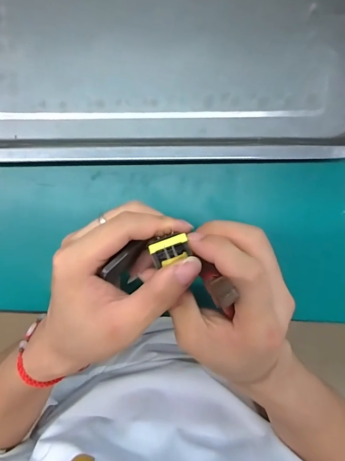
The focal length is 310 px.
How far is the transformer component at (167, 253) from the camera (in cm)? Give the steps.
Edge pixels: (149, 254), (188, 239)
Real size ≈ 2.6 cm
Size in pixels = sqrt((188 - 149)^2 + (254 - 239)^2) = 42 px
Depth = focal length * real size / size in pixels = 310 * 2.6 / 42 = 19.2 cm
